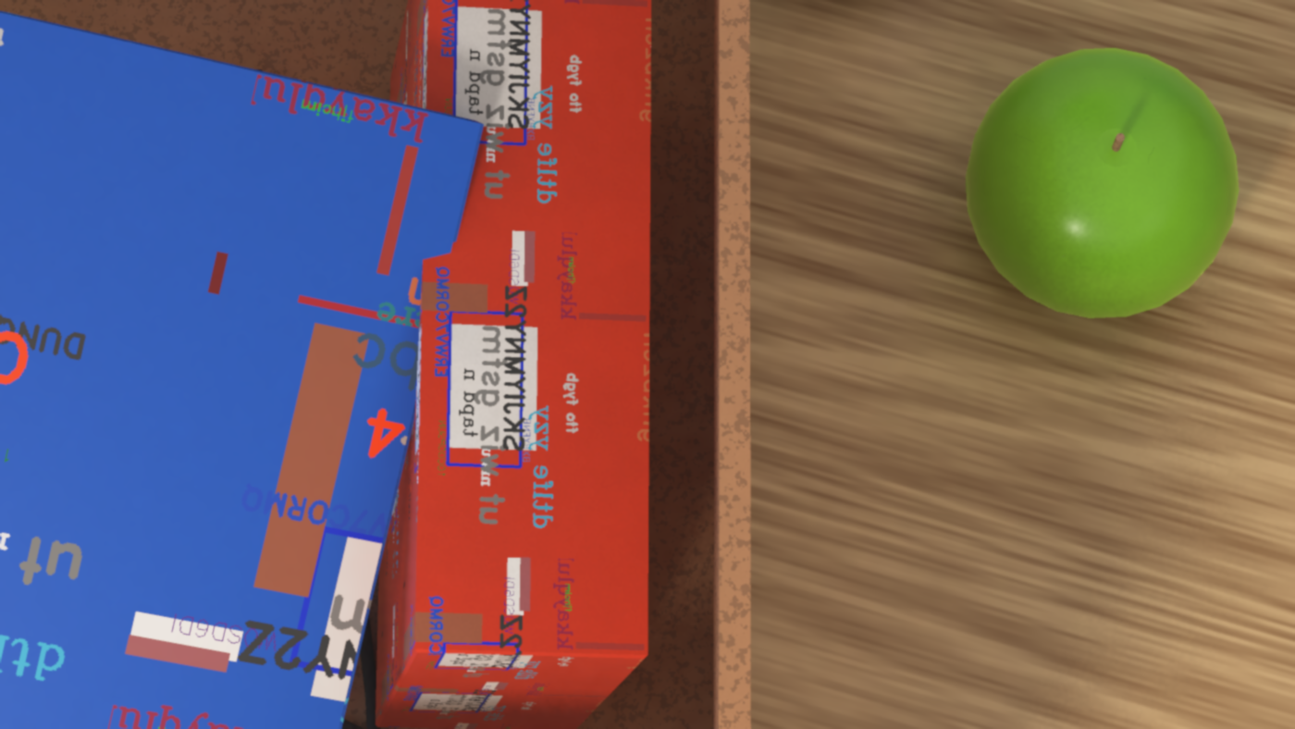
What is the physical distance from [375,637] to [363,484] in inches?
5.73

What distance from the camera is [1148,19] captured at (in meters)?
1.099

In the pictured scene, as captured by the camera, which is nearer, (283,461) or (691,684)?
(283,461)

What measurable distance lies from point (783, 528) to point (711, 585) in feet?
0.094

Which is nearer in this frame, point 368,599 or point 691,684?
point 368,599

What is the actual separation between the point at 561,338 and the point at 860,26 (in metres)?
0.231

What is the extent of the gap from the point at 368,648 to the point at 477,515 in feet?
0.532

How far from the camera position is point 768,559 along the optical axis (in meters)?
1.061

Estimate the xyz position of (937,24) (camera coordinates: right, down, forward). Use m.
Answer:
(0.092, -0.108, 1.100)

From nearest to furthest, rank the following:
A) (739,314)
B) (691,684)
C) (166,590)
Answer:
(739,314) < (166,590) < (691,684)

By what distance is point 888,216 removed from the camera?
108.6cm

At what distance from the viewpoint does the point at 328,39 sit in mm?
1098

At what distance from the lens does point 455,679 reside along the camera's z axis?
937 millimetres

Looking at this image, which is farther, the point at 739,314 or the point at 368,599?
the point at 368,599

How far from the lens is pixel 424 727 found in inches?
40.83

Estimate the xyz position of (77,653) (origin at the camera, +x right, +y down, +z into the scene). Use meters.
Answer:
(-0.149, 0.076, 0.907)

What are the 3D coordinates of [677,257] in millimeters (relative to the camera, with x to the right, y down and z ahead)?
(9, -33, 1080)

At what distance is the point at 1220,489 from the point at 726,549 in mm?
275

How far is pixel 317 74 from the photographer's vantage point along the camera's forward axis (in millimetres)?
1096

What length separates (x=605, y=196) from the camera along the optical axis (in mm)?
924

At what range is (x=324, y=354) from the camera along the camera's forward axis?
910 mm

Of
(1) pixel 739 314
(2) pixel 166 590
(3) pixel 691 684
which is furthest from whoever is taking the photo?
(3) pixel 691 684

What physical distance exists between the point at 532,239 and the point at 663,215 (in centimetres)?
17.0
